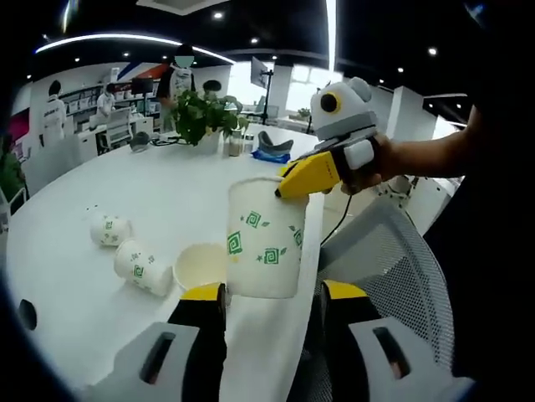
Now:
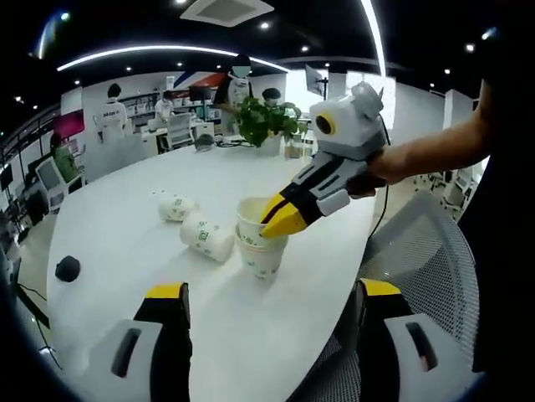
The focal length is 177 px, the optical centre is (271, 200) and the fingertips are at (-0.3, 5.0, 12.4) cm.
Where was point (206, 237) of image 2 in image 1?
[142, 272]
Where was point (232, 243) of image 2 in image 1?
[171, 275]
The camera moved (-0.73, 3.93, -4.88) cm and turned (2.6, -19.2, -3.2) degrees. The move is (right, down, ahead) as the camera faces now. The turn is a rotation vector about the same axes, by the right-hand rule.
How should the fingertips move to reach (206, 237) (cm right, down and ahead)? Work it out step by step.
Same point in image 1: (142, 272)
Lens distortion: too large to triangulate
Depth ≈ 27.4 cm
Right of the camera ≈ -10.7 cm
Down from the camera ≈ 6.1 cm
Offset = (right, down, depth) - fingertips = (-10.7, 6.1, 27.4) - (-0.3, 5.0, 12.4) = (-10.4, 1.1, 15.0) cm
Is that point where the fingertips would close? no
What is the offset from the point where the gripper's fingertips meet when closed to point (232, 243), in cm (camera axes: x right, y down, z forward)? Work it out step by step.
Same point in image 1: (171, 275)
Lens distortion: too large to triangulate
Depth ≈ 30.8 cm
Right of the camera ≈ -7.0 cm
Down from the camera ≈ 7.8 cm
Offset = (right, down, depth) - fingertips = (-7.0, 7.8, 30.8) - (-0.3, 5.0, 12.4) = (-6.7, 2.8, 18.4) cm
Is that point where the fingertips would close? no
